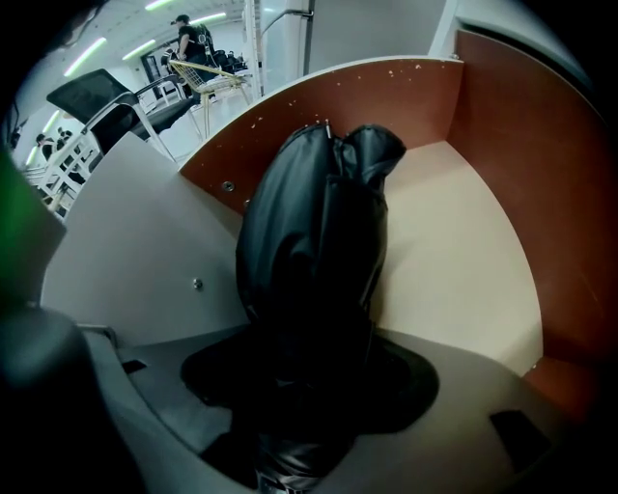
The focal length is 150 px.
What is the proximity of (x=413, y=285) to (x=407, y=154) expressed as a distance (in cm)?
13.2

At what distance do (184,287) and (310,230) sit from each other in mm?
87

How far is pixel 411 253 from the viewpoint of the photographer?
0.329 feet

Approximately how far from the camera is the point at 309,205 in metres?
0.064

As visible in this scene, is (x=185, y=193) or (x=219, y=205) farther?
(x=219, y=205)

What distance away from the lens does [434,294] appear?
87mm

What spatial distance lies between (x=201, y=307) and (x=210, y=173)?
0.105 m

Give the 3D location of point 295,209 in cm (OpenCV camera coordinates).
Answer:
(-0.5, -1.9, 6.6)

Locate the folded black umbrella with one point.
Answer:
(310, 260)

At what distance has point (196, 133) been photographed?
32.41 inches

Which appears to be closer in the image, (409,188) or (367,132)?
(367,132)

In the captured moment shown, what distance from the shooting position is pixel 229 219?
13.5cm

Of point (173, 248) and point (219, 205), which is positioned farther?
point (219, 205)

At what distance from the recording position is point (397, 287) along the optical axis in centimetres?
9.9

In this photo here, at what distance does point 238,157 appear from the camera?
96mm

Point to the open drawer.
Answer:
(464, 260)

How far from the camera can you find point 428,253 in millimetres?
95

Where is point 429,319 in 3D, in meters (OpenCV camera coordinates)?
(0.090, 0.050, 0.084)

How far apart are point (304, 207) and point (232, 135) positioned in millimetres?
81
